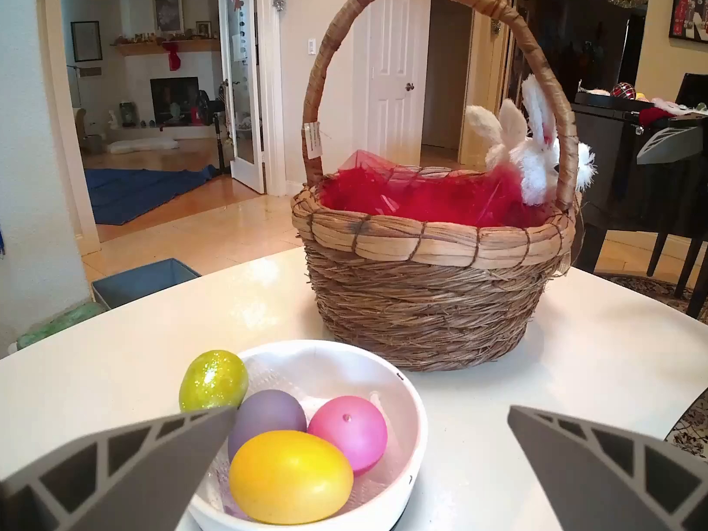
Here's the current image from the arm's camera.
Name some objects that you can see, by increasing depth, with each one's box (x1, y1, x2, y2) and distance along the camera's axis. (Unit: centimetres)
- yellow egg: [229, 430, 353, 524], 16.8 cm
- pink egg: [307, 396, 387, 475], 20.2 cm
- purple egg: [228, 390, 307, 461], 21.8 cm
- white plush bunny: [466, 75, 595, 205], 34.1 cm
- red tulle fabric: [320, 150, 552, 228], 39.7 cm

